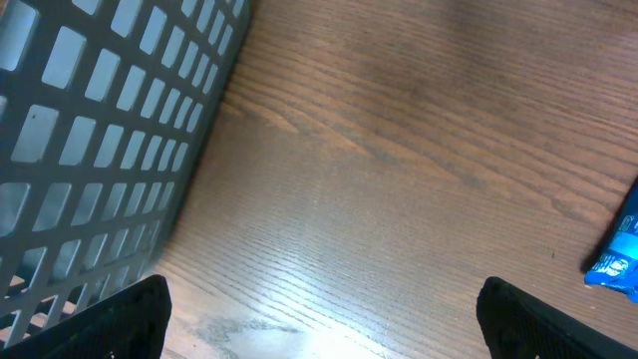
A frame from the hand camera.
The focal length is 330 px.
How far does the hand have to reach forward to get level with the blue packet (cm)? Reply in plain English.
Looks like 13.5 centimetres.
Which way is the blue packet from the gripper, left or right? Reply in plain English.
Right!
